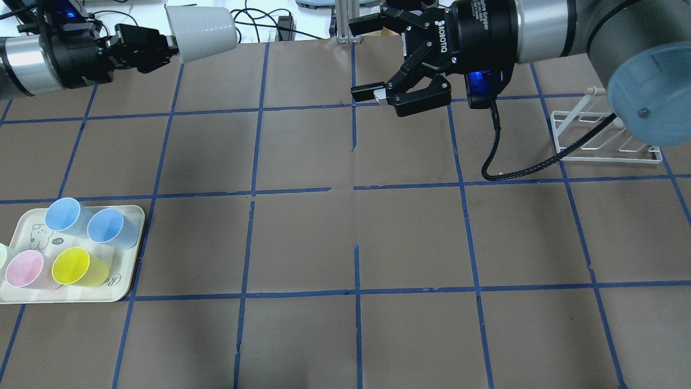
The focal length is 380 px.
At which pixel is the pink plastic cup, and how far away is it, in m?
(27, 268), 0.796 m
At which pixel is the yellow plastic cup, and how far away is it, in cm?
(73, 266), 80.5 cm
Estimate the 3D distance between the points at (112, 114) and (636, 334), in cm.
131.3
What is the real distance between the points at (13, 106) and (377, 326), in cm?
114.5
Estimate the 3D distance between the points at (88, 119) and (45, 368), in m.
0.611
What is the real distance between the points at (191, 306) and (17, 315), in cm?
37.8
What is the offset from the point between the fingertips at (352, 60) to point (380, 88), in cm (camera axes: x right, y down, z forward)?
3.0, 4.1, -3.2
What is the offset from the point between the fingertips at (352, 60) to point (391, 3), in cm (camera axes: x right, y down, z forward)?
4.5, -6.5, 0.1
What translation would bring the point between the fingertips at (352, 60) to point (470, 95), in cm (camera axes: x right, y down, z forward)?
14.2, 3.5, 2.1
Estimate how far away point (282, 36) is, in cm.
115.7
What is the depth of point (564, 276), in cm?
77.4
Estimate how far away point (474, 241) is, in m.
0.818
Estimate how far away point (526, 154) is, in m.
0.897
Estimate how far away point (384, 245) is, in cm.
82.8
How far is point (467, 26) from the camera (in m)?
0.367
